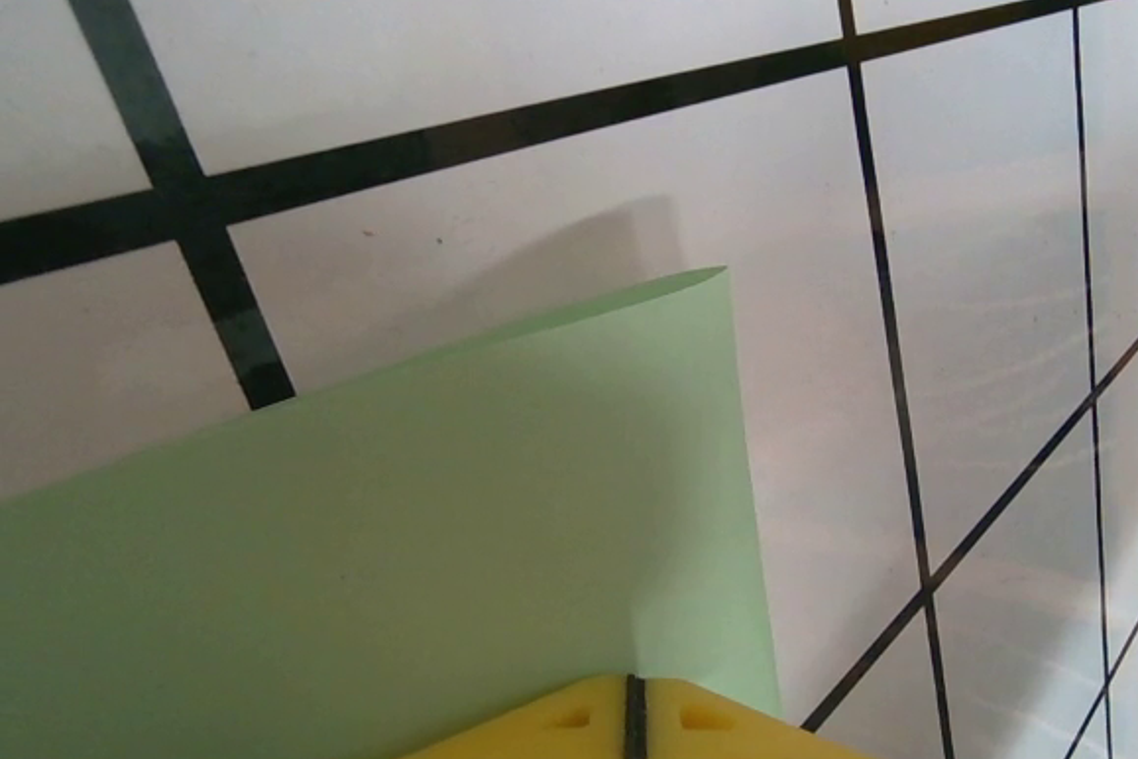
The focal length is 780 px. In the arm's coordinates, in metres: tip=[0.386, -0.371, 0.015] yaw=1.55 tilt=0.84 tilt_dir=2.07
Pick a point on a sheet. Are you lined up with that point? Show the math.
Sheet: at (396, 606)
Going straight down, the gripper lands at: (611, 702)
Offset right in the image ~ -0.030 m
Offset up in the image ~ 0.020 m
Image right, in the arm's axes = (cos(yaw), sin(yaw)) = (cos(1.55), sin(1.55)) = (0.021, 1.000)
Image up, in the arm's axes = (-sin(yaw), cos(yaw)) = (-1.000, 0.021)
Move = offset right * image right + offset up * image up = -0.030 * (0.021, 1.000) + 0.020 * (-1.000, 0.021) = (-0.021, -0.030) m
New position = tip + move = (0.386, -0.371) + (-0.021, -0.030) = (0.365, -0.401) m
Length of the move = sqrt((-0.021)**2 + (-0.030)**2) = 0.037 m
Lined up (within 0.02 m)? 0.037 >= 0.02, so no
